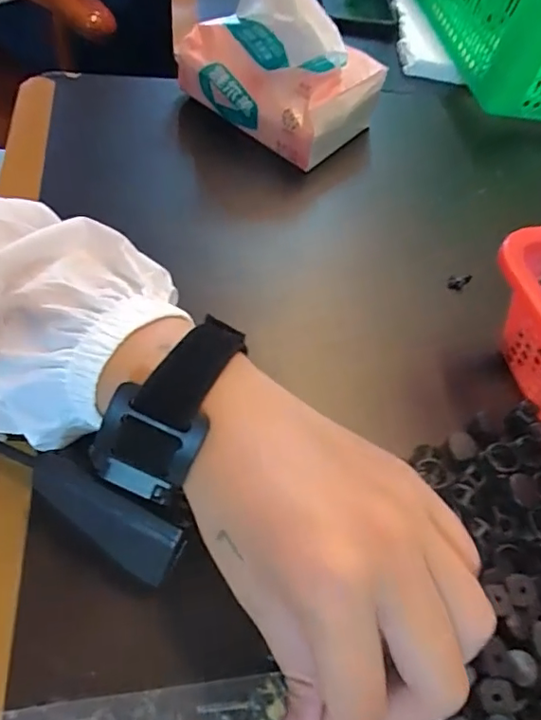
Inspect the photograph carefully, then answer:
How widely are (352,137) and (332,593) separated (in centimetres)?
36.7

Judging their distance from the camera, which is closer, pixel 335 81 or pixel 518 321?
pixel 518 321

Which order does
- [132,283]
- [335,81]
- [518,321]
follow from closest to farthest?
[132,283] < [518,321] < [335,81]

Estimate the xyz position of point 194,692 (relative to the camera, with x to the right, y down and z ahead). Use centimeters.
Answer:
(-3.0, 13.1, 21.5)

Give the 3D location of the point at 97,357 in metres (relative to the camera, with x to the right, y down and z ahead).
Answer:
(-0.068, -0.001, 0.209)

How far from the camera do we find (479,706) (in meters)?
0.21

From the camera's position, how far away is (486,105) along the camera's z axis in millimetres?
460

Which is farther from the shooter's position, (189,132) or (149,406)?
(189,132)

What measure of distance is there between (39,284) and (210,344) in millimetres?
74

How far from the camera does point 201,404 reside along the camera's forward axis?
0.20 m

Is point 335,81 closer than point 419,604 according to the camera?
No

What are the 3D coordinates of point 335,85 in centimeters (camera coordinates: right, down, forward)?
(4.7, -19.8, 37.3)

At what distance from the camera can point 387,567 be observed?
15.7 centimetres

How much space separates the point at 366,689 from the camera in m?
0.16

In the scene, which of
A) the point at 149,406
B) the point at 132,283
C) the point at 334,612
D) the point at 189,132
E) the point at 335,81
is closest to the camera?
the point at 334,612

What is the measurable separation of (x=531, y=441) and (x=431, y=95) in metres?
0.36

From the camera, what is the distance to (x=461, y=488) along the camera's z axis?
0.26 m

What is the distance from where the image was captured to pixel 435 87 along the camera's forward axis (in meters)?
0.49

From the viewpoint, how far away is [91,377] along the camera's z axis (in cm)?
20.8

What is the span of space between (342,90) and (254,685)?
36.9cm

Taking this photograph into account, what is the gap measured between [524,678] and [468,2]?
55.6cm

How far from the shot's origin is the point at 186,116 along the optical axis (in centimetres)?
43.0

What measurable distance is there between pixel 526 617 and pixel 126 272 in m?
0.23
